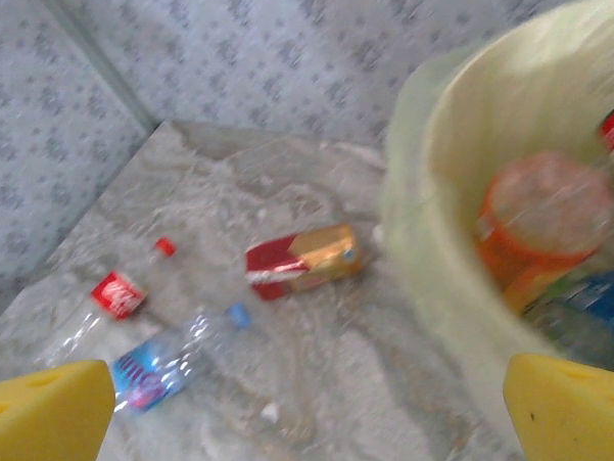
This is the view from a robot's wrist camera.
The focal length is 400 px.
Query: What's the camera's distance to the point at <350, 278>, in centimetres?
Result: 51.7cm
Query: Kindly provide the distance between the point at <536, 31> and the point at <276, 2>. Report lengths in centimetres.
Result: 35.1cm
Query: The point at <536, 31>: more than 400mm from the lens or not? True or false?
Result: false
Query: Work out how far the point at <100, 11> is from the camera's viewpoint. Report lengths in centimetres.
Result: 66.1cm
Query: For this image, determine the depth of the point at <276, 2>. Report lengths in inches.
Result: 19.5in
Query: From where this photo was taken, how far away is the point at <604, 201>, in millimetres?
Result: 202mm
